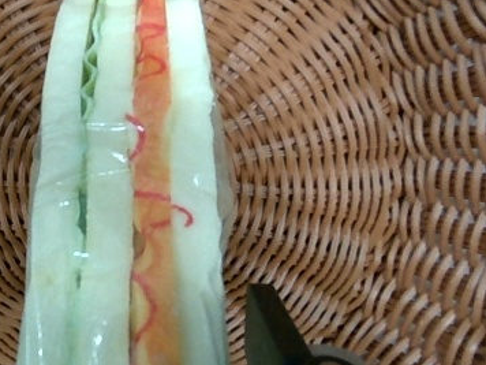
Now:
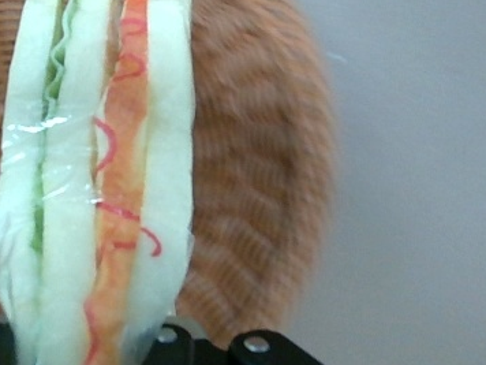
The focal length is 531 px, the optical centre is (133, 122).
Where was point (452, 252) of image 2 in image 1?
out of view
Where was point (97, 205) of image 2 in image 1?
moved
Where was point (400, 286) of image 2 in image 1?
out of view
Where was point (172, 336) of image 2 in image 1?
on the gripper
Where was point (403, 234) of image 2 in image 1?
out of view
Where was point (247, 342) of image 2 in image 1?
on the gripper
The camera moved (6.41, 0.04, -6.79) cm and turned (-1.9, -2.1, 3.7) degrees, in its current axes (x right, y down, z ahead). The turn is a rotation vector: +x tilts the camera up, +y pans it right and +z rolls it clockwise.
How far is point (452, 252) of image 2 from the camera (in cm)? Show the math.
In image 1: out of view, so can't triangulate
Estimated depth ≈ 29.9 cm
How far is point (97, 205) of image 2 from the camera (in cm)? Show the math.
In image 1: it moved, so can't triangulate
Estimated depth ≈ 11.9 cm
